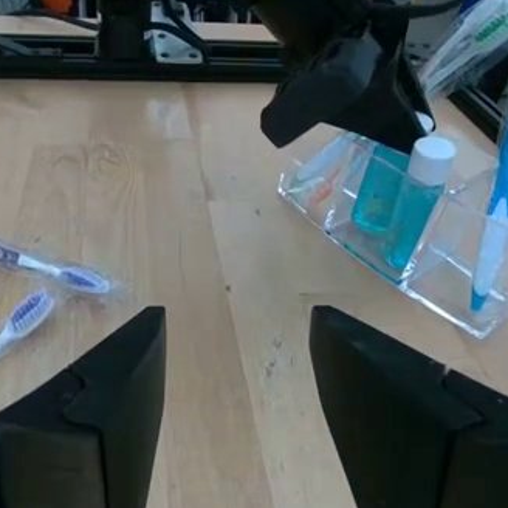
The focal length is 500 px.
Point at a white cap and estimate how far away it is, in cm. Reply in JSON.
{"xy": [432, 154], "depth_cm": 28.2}
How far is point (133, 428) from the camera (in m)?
0.07
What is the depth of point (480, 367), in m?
0.29
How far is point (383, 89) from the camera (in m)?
0.28
